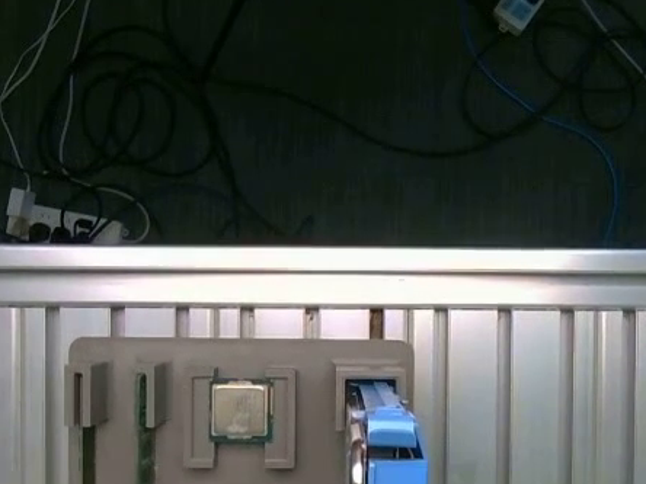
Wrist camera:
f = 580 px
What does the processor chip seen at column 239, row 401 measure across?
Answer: It's about 3cm across.
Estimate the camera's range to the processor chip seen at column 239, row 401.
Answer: Roughly 33cm from the viewpoint.
